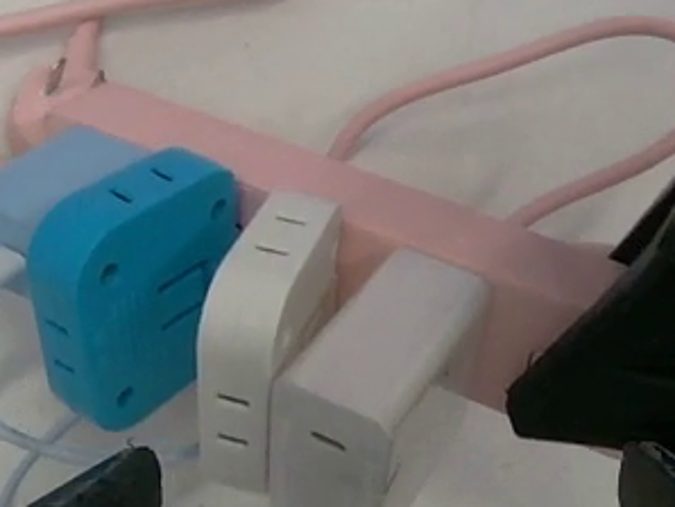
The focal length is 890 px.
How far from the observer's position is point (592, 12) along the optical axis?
414 millimetres

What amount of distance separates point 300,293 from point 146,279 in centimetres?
4.5

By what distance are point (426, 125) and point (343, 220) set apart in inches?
6.16

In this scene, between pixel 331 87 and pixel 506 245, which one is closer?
pixel 506 245

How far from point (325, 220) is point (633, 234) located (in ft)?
0.260

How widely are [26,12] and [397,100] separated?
0.141 metres

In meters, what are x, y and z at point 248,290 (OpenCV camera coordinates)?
(-0.018, 0.008, 0.187)

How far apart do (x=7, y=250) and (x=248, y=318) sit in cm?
7.6

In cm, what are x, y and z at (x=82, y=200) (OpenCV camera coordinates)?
(-5.8, -1.2, 21.3)

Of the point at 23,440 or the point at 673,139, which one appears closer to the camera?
the point at 23,440

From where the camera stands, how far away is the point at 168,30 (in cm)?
34.9

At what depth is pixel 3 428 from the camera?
0.294m

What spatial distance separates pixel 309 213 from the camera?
0.681 feet

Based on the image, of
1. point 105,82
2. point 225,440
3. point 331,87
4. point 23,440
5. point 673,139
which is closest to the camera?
point 225,440

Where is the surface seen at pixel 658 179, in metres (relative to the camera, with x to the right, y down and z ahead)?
(0.149, -0.034, 0.399)

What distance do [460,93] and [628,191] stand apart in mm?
89

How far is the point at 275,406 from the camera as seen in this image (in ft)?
0.615

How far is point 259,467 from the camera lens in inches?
8.01

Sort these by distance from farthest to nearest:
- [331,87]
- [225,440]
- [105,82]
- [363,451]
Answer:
[331,87] > [105,82] > [225,440] > [363,451]

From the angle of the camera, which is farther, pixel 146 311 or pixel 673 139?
pixel 673 139

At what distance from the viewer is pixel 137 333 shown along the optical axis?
0.725ft

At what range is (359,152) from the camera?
0.358 m

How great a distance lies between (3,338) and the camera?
30.2cm
